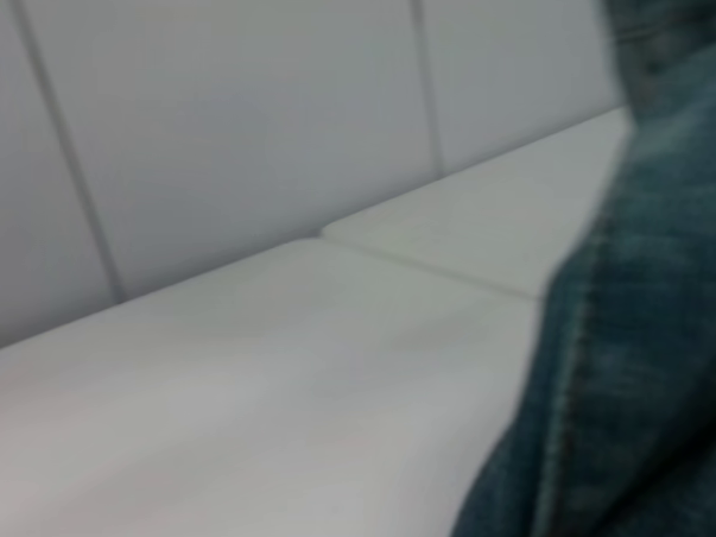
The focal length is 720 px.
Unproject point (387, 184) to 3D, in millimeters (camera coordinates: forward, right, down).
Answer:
(782, 32, -91)

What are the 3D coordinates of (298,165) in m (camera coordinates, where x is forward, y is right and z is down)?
(0.710, -0.058, -0.101)

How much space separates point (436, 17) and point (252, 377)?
46.1 cm

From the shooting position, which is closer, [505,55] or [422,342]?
[422,342]

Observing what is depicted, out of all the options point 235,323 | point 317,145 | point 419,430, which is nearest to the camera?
point 419,430

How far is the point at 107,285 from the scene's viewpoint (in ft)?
2.088

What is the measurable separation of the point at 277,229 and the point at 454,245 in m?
0.182

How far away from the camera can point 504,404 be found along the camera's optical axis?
392mm

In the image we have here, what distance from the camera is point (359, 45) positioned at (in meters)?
0.711

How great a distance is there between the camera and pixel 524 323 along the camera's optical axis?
482 millimetres

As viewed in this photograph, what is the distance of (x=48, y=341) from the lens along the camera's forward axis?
58.9cm

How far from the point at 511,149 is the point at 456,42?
160 mm

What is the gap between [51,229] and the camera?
0.596 meters

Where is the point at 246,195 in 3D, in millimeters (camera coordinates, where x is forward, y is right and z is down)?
(687, -106, -70)

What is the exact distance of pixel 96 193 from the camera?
60.7cm

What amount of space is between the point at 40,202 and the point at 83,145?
5.7 centimetres

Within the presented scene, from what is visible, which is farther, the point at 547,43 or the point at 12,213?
the point at 547,43

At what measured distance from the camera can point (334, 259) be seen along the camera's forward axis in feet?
2.189

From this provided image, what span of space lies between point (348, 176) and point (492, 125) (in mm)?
204

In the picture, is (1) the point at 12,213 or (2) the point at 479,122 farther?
(2) the point at 479,122

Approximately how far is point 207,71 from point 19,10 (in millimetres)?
152

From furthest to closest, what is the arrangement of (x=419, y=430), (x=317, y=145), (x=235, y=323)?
(x=317, y=145), (x=235, y=323), (x=419, y=430)

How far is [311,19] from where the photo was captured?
0.675 meters
